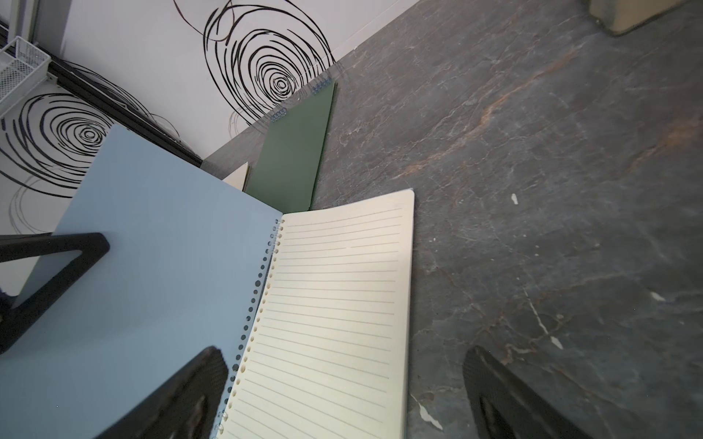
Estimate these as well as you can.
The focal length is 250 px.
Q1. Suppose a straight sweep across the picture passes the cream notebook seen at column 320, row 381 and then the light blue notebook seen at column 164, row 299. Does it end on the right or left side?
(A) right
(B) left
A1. B

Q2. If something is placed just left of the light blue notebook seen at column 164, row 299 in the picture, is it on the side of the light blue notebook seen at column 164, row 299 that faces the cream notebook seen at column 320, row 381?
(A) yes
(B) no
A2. B

